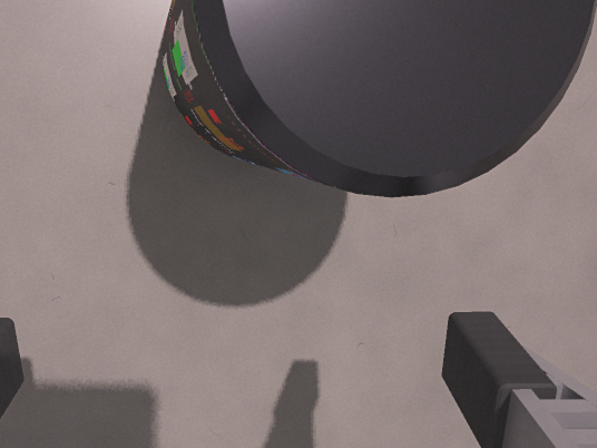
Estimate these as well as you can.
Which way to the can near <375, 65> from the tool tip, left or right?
The can near <375, 65>? right.
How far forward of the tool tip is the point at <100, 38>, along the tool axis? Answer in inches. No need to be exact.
Around 4 inches forward.
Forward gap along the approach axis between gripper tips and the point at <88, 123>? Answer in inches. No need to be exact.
Something like 3 inches.
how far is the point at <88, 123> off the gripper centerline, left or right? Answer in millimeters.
Roughly 50 millimeters left for the point at <88, 123>.
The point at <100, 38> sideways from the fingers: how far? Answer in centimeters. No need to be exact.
Best guess: 5 centimeters left.
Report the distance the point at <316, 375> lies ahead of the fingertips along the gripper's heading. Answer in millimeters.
Estimated 83 millimeters.
